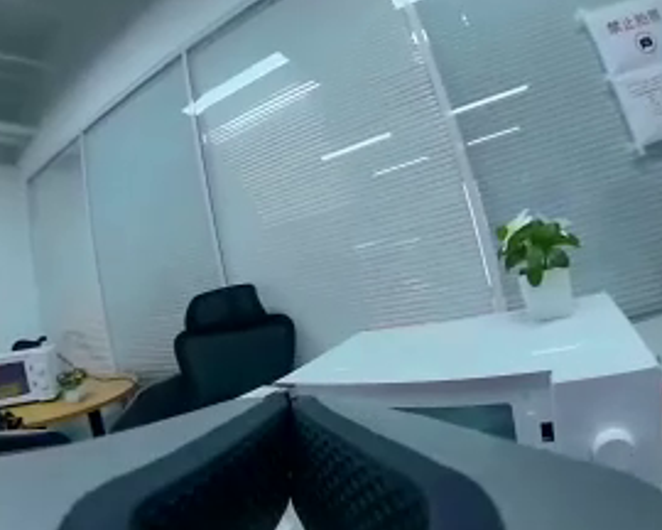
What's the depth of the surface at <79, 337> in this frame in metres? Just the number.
2.47
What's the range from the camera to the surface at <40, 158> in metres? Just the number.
2.57
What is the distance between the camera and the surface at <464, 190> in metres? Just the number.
1.23
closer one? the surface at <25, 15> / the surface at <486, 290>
surface at <486, 290>
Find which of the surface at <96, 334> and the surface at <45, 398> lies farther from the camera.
surface at <96, 334>
